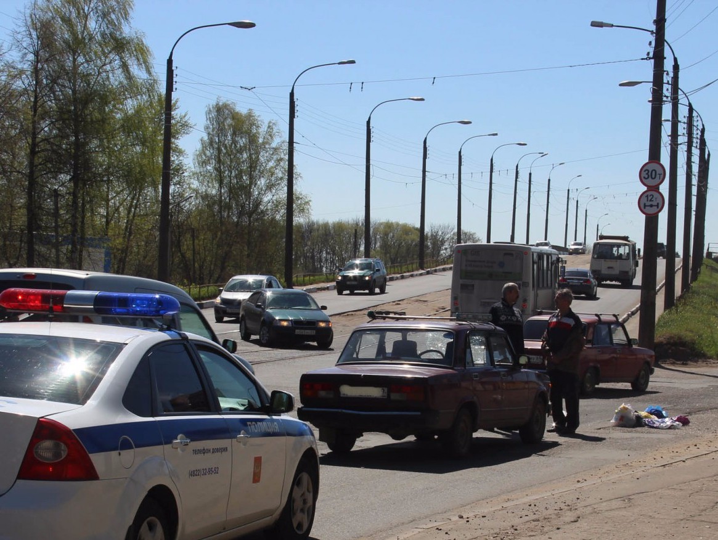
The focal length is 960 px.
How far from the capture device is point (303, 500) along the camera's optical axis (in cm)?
671

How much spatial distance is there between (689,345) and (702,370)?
233cm

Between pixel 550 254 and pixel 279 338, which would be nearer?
pixel 279 338

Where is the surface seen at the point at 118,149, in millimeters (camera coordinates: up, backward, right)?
(5651, -44906, -11301)

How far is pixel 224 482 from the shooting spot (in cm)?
549

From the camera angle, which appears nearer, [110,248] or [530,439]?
[530,439]

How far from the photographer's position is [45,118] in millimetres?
37094

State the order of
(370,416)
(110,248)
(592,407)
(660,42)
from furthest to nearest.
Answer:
(110,248), (660,42), (592,407), (370,416)

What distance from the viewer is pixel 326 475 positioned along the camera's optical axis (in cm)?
949

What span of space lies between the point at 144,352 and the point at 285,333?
20974 mm

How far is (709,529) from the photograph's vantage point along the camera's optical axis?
654cm

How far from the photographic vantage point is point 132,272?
6278 cm

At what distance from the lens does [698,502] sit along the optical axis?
7.36 meters

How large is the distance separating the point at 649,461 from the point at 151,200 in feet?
163

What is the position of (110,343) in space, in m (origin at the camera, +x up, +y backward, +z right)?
(-0.39, -5.03, -1.31)

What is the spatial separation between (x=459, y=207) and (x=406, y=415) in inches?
2417

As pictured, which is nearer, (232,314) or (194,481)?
(194,481)

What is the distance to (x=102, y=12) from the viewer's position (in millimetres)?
42969

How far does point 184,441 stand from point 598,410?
12.6 m

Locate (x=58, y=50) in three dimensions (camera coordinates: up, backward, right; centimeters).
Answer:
(869, -3788, -1190)

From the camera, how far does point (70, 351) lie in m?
4.93

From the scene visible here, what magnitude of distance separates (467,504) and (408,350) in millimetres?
2880

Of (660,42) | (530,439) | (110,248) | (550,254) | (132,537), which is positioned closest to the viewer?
(132,537)
